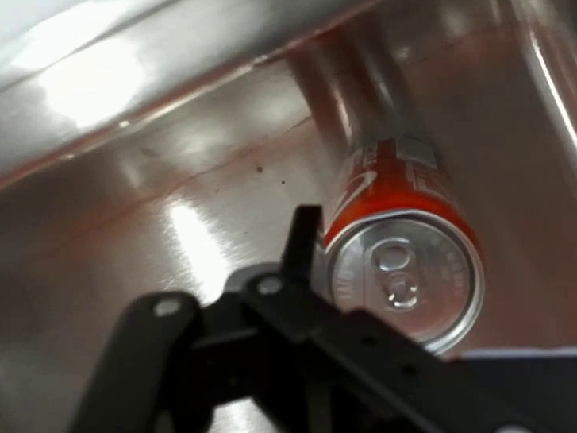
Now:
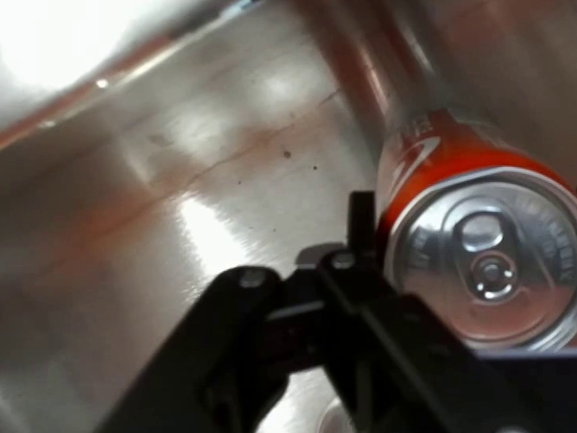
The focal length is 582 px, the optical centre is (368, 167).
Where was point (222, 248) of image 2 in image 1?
[200, 247]
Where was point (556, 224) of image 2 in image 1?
[452, 254]
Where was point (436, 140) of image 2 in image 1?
[374, 174]
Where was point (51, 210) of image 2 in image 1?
[50, 206]
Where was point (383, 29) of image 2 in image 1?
[345, 71]
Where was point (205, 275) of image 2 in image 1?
[182, 268]
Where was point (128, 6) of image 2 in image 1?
[140, 74]
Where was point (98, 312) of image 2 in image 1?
[86, 295]
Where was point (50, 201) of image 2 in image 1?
[50, 198]
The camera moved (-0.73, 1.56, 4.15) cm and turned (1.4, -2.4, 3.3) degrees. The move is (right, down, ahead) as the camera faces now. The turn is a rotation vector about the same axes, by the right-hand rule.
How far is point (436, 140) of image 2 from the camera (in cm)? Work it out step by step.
In image 1: (374, 174)
Lens distortion: small
Without the rotation = (374, 174) rotated by (-1.4, 2.4, -3.3) degrees = (399, 187)
Disparity in y = 187 - 140 = 47 px
Pixels from centre = 187 - 167 = 20 px
Depth = (focal length * move down - pixels from centre * move ahead) / disparity = (582 * 1.56 - 20 * 4.15) / 47 = (907.92 - 83) / 47 = 824.92 / 47 = 17.6 cm
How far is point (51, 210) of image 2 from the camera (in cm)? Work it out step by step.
In image 1: (50, 206)
Lens distortion: small
Without the rotation = (50, 206) rotated by (-1.4, 2.4, -3.3) degrees = (83, 237)
Disparity in x = 83 - 51 = 32 px
Pixels from centre = 83 - 368 = -285 px
Depth = (focal length * move right - pixels from centre * move ahead) / disparity = (582 * (-0.73) - (-285) * 4.15) / 32 = (-424.86 - (-1182.75)) / 32 = 757.89 / 32 = 23.7 cm
